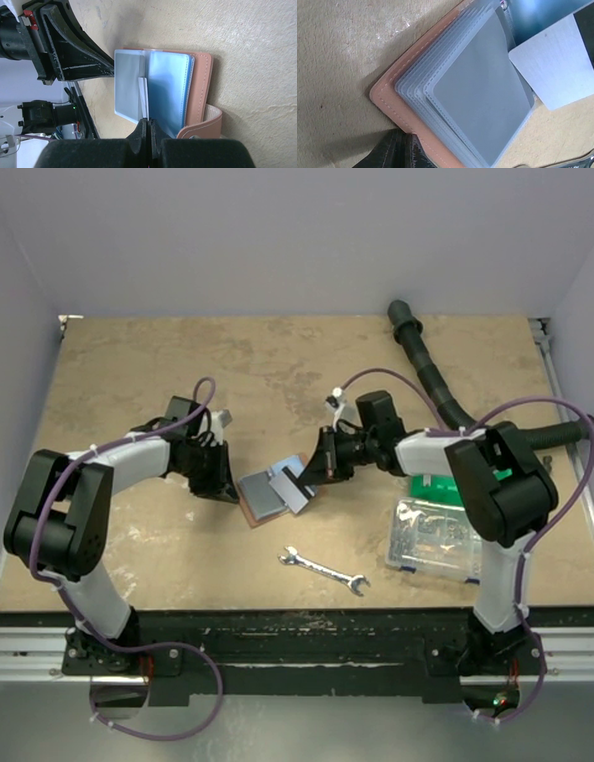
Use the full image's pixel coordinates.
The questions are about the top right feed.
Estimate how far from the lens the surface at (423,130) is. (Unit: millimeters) Somewhere near 151 mm.
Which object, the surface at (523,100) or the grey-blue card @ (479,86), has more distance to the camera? The surface at (523,100) is more distant.
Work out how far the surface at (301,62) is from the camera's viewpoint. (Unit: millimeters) Maybe 102 mm.
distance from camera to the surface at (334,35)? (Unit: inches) Roughly 4.2 in from the viewpoint.
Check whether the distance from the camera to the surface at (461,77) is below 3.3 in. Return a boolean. False
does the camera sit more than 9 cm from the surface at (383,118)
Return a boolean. True
